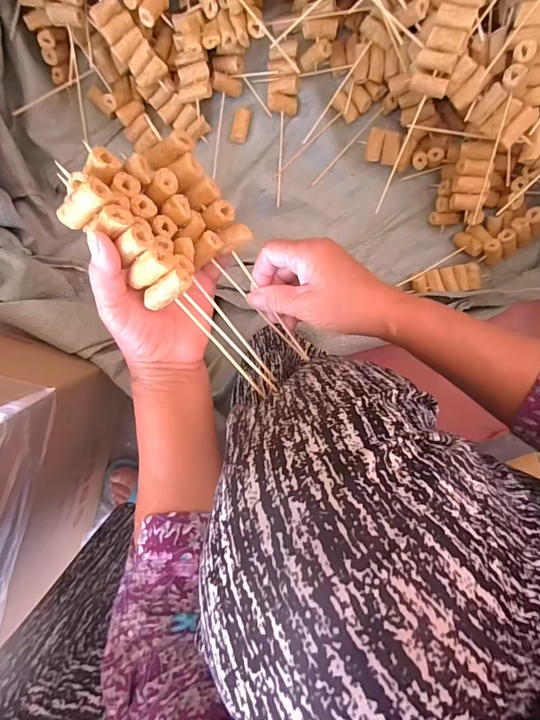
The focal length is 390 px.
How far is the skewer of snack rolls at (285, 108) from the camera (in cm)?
52.2
